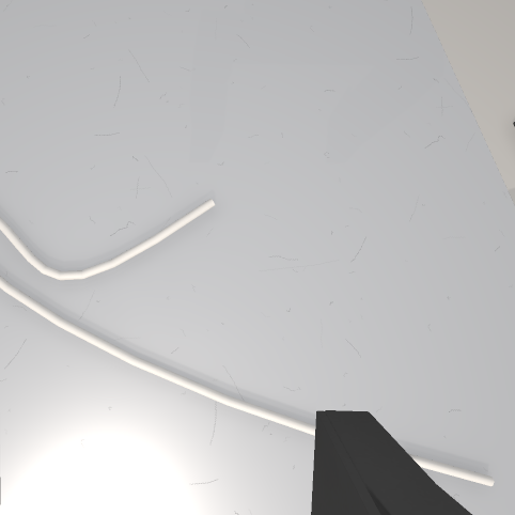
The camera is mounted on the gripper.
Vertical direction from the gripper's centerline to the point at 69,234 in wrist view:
up
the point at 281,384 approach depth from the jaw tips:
20 centimeters
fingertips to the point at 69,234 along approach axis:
22 centimeters
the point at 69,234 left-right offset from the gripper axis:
9 centimeters left
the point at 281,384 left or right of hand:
right
